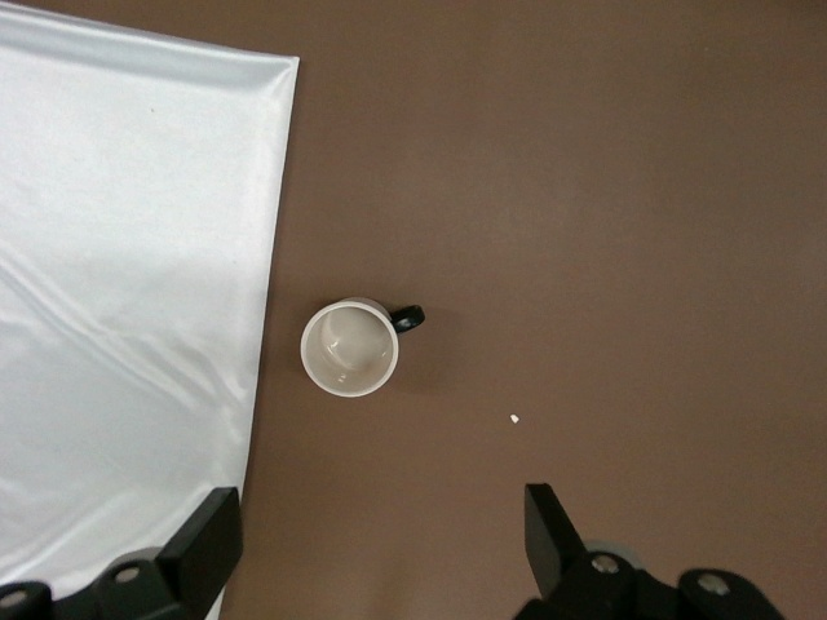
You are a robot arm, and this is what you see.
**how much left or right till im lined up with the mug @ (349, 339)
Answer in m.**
left: 0.061 meters

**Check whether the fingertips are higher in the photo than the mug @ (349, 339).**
no

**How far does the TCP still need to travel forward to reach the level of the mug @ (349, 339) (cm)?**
around 40.5 centimeters

